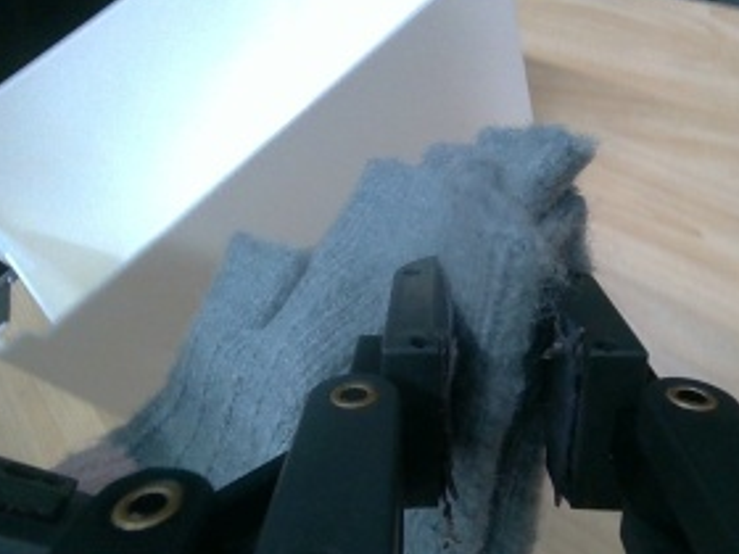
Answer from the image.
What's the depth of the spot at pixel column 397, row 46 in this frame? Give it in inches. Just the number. 10.1
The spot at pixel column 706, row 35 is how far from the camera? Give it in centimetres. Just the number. 38.3
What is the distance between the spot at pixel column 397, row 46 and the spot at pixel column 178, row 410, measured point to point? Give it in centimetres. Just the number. 19.3
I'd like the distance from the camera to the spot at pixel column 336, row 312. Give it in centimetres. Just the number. 10.9
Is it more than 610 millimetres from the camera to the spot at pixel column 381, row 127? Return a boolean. False
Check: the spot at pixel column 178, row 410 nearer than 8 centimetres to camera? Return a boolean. False
